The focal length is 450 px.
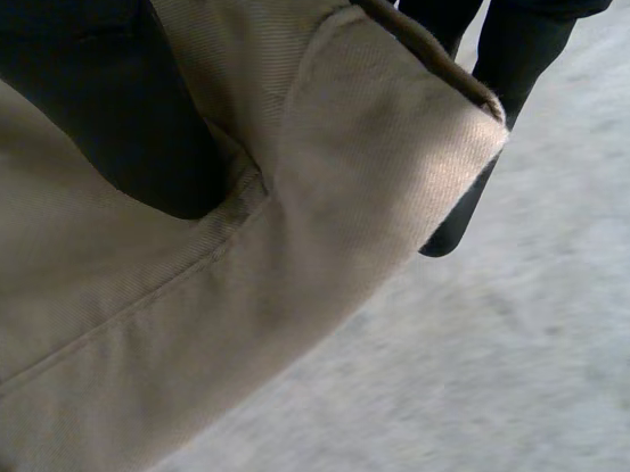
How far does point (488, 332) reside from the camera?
0.606 metres

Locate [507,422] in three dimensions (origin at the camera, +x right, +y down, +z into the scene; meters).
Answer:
(0.246, 0.239, 0.579)

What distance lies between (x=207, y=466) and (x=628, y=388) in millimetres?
552

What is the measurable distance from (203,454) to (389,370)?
0.895 feet

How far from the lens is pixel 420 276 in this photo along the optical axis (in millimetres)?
628

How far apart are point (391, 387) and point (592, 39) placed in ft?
1.976

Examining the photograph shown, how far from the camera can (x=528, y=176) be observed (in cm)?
65.4

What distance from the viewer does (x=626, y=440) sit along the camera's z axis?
0.567m

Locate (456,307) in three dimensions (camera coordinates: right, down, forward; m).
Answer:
(0.191, 0.097, 0.616)

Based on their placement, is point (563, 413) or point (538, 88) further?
point (538, 88)

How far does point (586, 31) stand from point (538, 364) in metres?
0.508

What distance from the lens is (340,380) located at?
60.2cm

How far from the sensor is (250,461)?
584 millimetres

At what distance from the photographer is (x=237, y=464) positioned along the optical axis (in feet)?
1.916

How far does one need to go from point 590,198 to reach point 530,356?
0.784 feet

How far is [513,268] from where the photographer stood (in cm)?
62.4

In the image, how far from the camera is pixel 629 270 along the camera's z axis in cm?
61.6

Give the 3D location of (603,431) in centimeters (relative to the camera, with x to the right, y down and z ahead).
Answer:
(36.0, 24.6, 57.1)

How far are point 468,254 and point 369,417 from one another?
0.260 m
